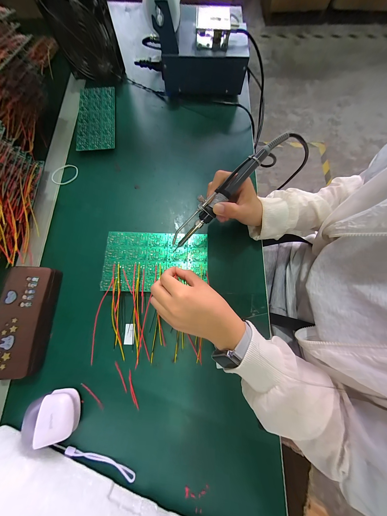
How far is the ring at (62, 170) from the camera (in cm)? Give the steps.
Opposite edges: (51, 181), (78, 169)
Real size parallel to the image plane ~ 5.9 cm
Apparent size = sqrt((78 - 51)**2 + (181 - 169)**2) = 30 px
Focal length ~ 170 px
Distance = focal length * real size / apparent size = 170 * 5.9 / 30 = 33.4 cm
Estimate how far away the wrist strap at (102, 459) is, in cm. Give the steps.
Opposite edges: (66, 447), (135, 477)
Real size parallel to the image plane ~ 10.2 cm
Apparent size = sqrt((135 - 66)**2 + (477 - 447)**2) = 75 px
Distance = focal length * real size / apparent size = 170 * 10.2 / 75 = 23.1 cm
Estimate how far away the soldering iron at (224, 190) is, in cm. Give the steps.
Opposite edges: (282, 134), (174, 245)
Real size parallel to the image plane ~ 21.4 cm
Apparent size = sqrt((282 - 174)**2 + (245 - 134)**2) = 155 px
Distance = focal length * real size / apparent size = 170 * 21.4 / 155 = 23.5 cm
